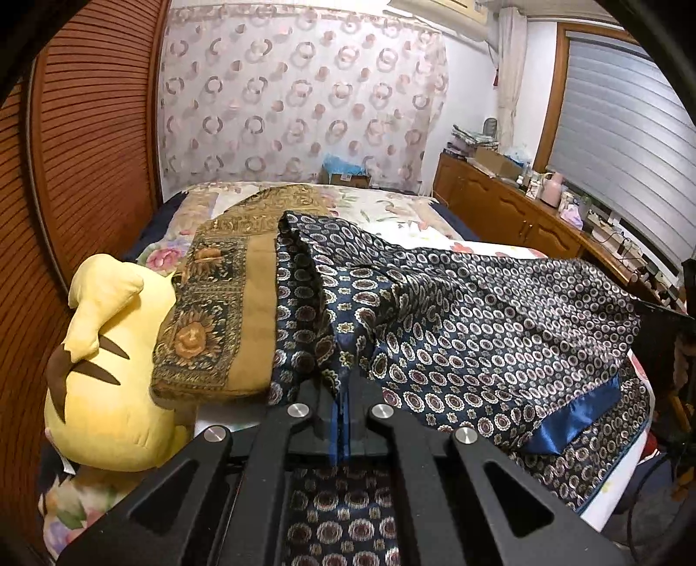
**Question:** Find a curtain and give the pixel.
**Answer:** (305, 96)

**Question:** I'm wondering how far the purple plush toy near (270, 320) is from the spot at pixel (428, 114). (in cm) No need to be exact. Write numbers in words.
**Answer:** purple plush toy not visible

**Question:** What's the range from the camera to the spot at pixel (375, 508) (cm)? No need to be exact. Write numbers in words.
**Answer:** twelve centimetres

